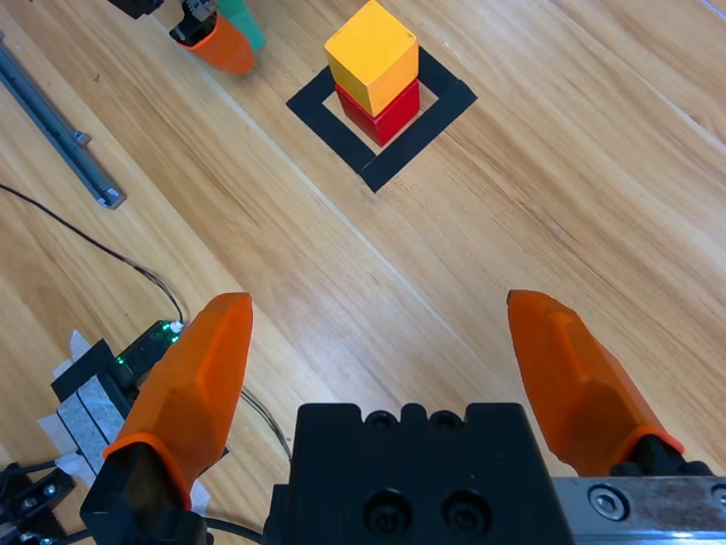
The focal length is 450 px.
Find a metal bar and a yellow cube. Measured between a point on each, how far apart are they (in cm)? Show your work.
Metal bar: at (69, 142), depth: about 34.9 cm
Yellow cube: at (371, 51), depth: about 25.3 cm
Difference across the image: about 23.9 cm
Depth difference = 34.9 - 25.3 = 9.6 cm
Straight-line distance = sqrt(difference across the image^2 + depth difference^2) = sqrt(23.9^2 + 9.6^2) = 25.8 cm
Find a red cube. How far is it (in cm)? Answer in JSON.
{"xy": [381, 127], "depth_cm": 30.6}
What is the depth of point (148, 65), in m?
0.364
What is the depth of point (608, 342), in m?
0.292
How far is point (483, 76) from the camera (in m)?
0.323
